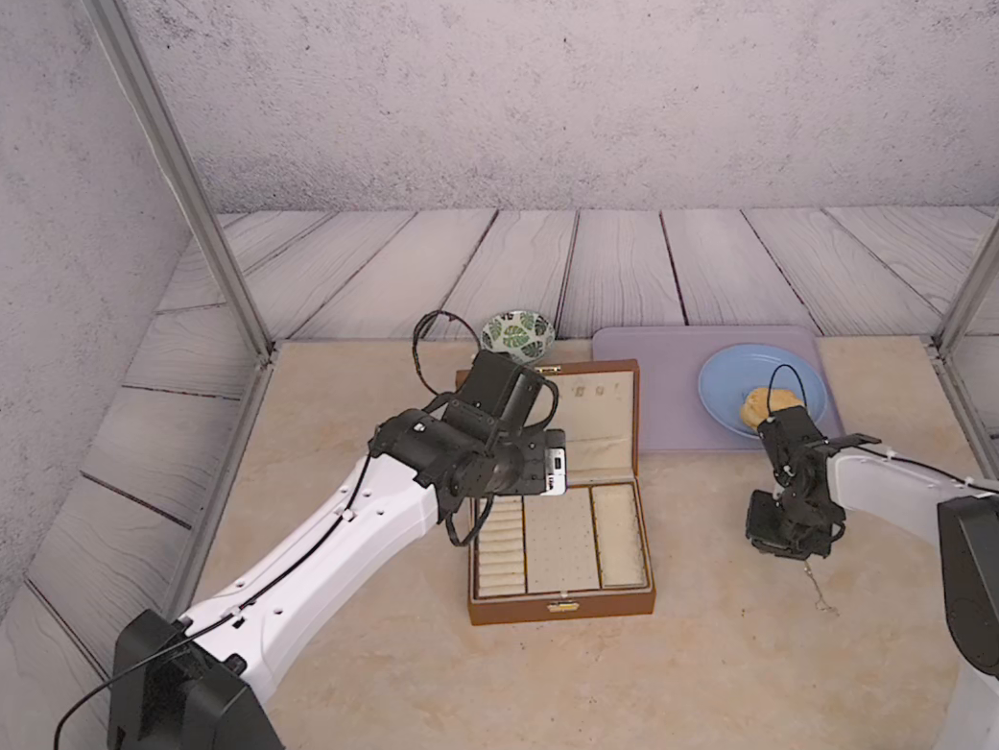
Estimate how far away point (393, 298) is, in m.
1.204
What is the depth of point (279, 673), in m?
0.457
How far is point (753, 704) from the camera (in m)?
0.854
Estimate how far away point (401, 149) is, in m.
1.008
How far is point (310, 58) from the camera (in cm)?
91.2
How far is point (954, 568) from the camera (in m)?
0.534
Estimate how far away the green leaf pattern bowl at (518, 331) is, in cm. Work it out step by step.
Real size ≈ 11.7 cm
Endpoints: (486, 318), (551, 344)
Size in pixels = √((551 - 486)² + (344 - 318)²) = 70 px
Focal length ≈ 720 px
Depth = focal length × real size / size in pixels = 720 × 11.7 / 70 = 120.3 cm
